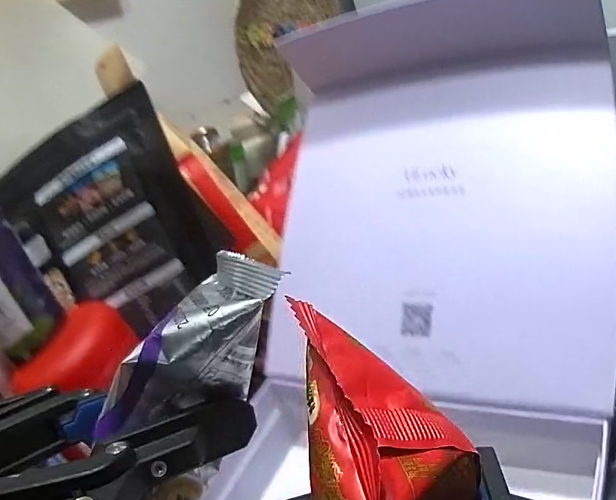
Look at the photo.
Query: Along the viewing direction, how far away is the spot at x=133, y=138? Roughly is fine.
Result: About 33 centimeters.
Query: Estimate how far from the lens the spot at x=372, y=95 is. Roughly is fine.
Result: About 33 centimeters.
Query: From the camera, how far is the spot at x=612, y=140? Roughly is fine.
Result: About 22 centimeters.
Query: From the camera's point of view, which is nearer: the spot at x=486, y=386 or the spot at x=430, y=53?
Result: The spot at x=486, y=386.
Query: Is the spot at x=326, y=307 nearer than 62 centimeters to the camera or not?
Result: Yes.
